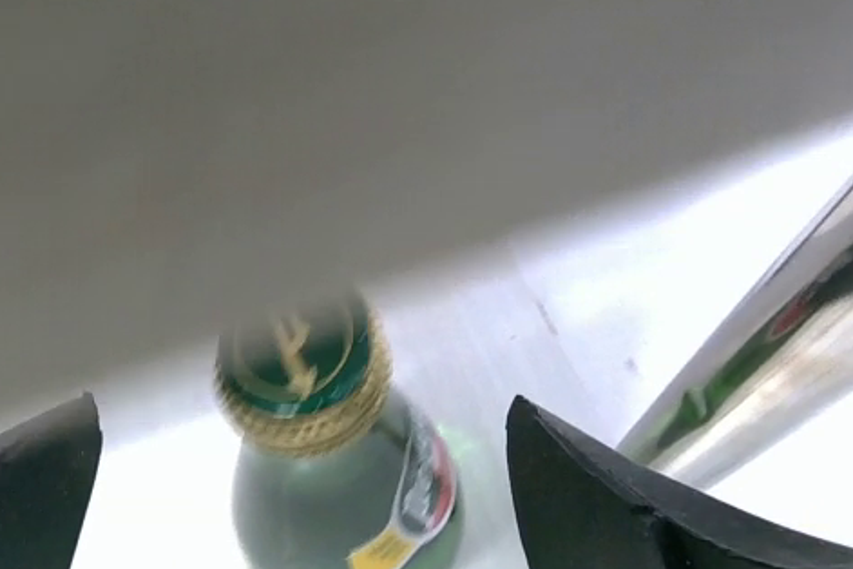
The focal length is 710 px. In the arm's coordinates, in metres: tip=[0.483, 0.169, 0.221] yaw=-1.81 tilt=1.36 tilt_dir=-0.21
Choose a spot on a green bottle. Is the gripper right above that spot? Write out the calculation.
Green bottle: at (348, 508)
Where the gripper would land: (362, 546)
Error right in the image: about 0.009 m
Error up in the image: about -0.017 m, after correcting for the viewing angle (in raw pixels, the point is above the landing spot)
Image right, in the arm's axes = (cos(yaw), sin(yaw)) = (cos(-1.81), sin(-1.81)) = (-0.237, -0.972)
Image up, in the arm's axes = (-sin(yaw), cos(yaw)) = (0.972, -0.237)
Move = error right * image right + error up * image up = 0.009 * (-0.237, -0.972) + (-0.017) * (0.972, -0.237) = (-0.019, -0.005) m
Target = tip + move = (0.483, 0.169) + (-0.019, -0.005) = (0.464, 0.164) m
Distance to move = sqrt((-0.019)^2 + (-0.005)^2) = 0.01965 m
Lined up (within 0.02 m)? 0.01965 < 0.02, so yes
